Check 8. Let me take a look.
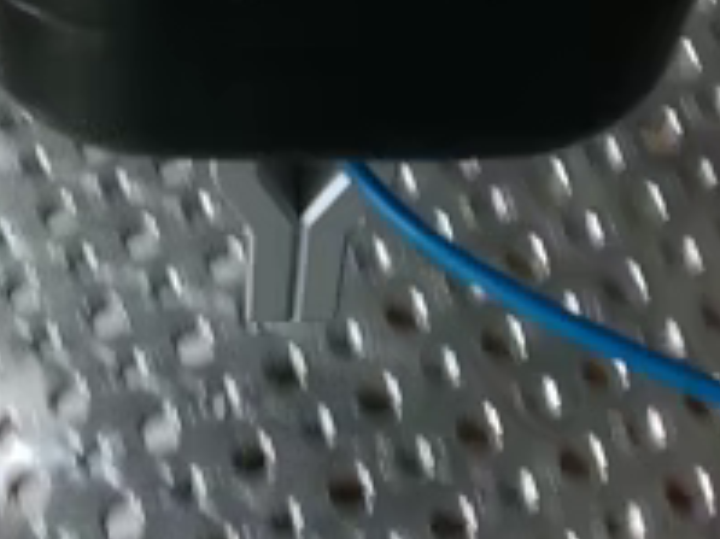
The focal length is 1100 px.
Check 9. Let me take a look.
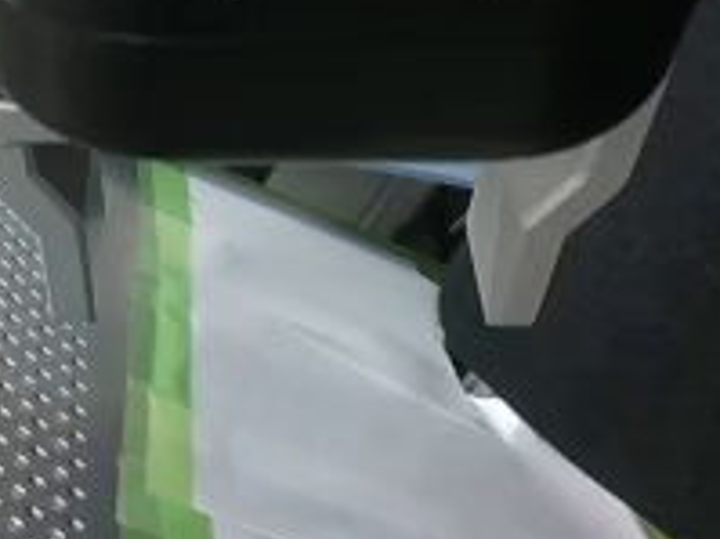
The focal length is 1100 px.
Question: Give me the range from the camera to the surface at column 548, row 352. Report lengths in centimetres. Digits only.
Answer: 87.7

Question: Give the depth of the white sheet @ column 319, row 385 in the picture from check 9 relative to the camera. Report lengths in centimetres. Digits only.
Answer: 73.8

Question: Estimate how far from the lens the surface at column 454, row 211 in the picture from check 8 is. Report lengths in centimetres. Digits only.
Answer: 24.4

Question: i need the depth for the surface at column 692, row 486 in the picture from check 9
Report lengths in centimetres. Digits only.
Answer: 83.1

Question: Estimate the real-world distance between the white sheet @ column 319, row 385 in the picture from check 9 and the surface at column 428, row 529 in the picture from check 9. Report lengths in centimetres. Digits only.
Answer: 12.5

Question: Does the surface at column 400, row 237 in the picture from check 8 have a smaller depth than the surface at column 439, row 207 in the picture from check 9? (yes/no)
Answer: Yes.

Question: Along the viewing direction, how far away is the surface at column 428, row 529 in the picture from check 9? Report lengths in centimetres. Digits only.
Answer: 66.4

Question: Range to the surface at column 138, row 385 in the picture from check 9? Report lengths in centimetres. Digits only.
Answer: 59.9

